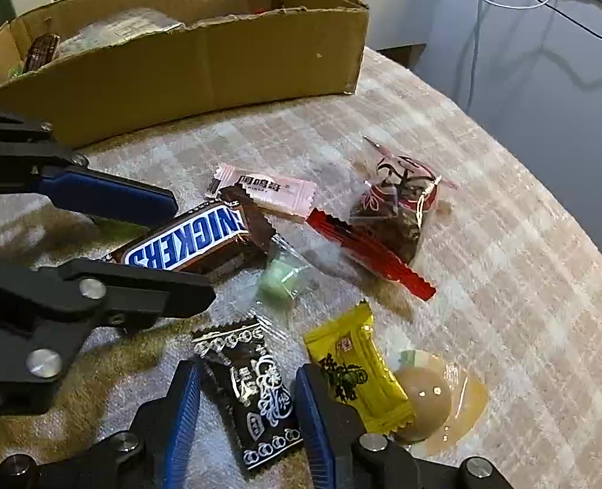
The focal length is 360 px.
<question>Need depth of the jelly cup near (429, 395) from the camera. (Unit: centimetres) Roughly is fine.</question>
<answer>11 centimetres</answer>
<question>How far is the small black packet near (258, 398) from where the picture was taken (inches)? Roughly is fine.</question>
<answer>4 inches</answer>
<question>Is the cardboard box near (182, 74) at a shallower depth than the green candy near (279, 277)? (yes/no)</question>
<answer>no</answer>
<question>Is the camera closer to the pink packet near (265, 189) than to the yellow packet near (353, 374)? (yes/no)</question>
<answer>no</answer>
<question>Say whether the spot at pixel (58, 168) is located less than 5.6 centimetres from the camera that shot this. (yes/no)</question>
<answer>no</answer>
